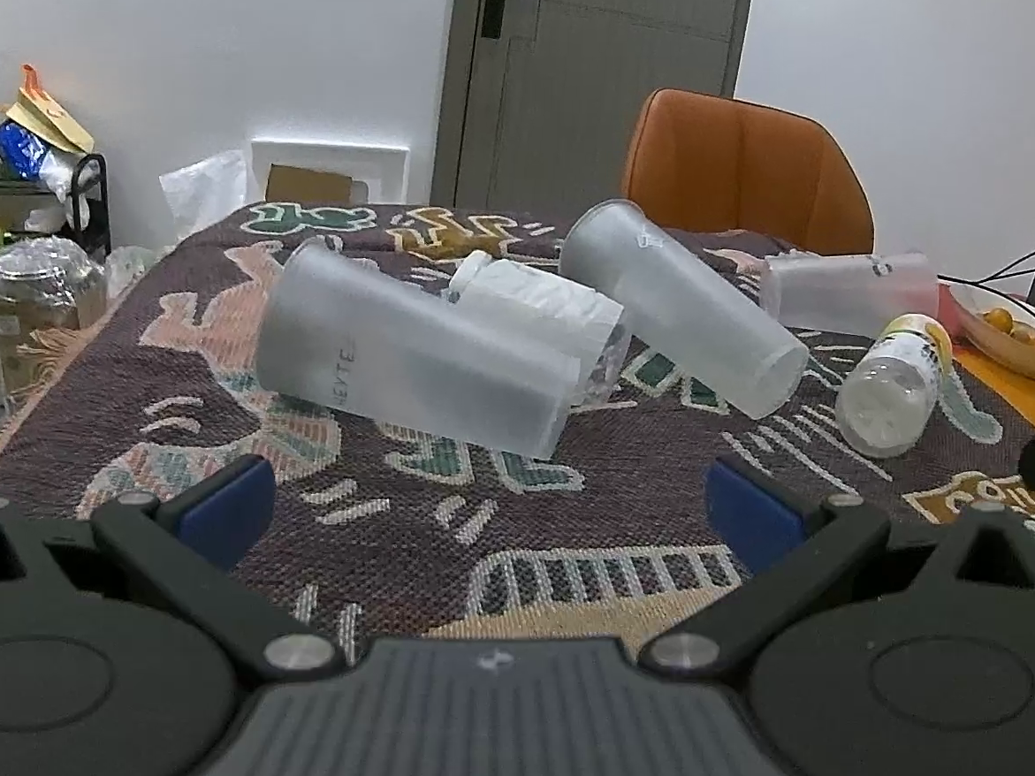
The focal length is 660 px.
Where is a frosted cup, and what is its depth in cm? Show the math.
Location: (684, 308)
Endpoints: (653, 347), (715, 271)
Apparent size = sqrt((715 - 653)**2 + (347 - 271)**2) = 98 px
Actual size ~ 6.4 cm
Distance from the camera = focal length * actual size / apparent size = 660 * 6.4 / 98 = 43.1 cm
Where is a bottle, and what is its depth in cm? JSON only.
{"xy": [886, 400], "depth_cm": 33.3}
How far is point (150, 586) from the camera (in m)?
0.068
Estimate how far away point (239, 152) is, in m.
1.616
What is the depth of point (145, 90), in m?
1.588
